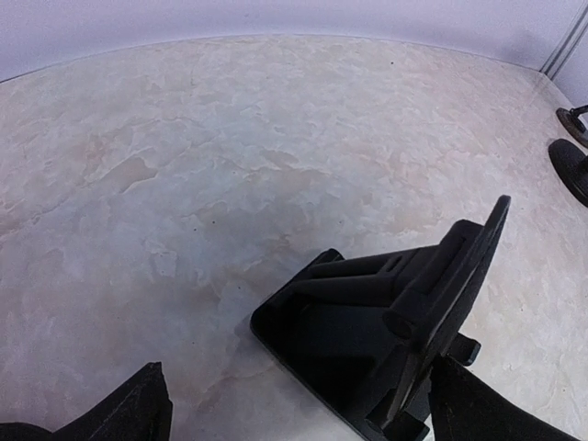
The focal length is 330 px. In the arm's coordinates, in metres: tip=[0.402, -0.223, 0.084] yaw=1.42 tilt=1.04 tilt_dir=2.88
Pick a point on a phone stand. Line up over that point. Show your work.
Phone stand: at (367, 322)
Going straight down, the gripper lands at: (274, 392)
Gap right in the picture ≈ 0.050 m
Gap up in the picture ≈ 0.038 m
Picture right, in the arm's axes = (cos(yaw), sin(yaw)) = (cos(1.42), sin(1.42)) = (0.150, 0.989)
Picture up, in the arm's axes = (-sin(yaw), cos(yaw)) = (-0.989, 0.150)
Move = gap right × picture right + gap up × picture up = 0.050 × (0.150, 0.989) + 0.038 × (-0.989, 0.150) = (-0.030, 0.055) m
Target = tip + move = (0.402, -0.223) + (-0.030, 0.055) = (0.372, -0.168) m
Distance to move = √((-0.030)² + 0.055²) = 0.063 m
Lined up to begin with (within 0.02 m)? 0.063 ≥ 0.02, so no
